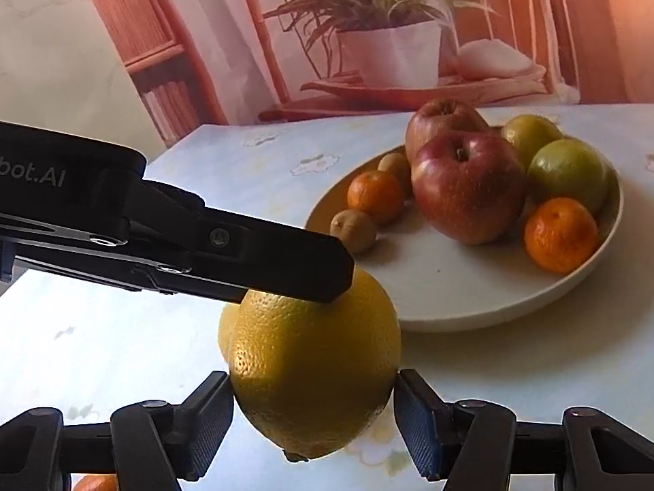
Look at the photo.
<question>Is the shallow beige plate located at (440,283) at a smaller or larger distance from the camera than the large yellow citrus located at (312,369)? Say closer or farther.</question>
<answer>Farther</answer>
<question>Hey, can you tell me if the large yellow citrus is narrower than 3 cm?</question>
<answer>No</answer>
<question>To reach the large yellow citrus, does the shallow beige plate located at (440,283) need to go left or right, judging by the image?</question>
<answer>Left</answer>
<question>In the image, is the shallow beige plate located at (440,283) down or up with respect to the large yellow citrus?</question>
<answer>Up</answer>
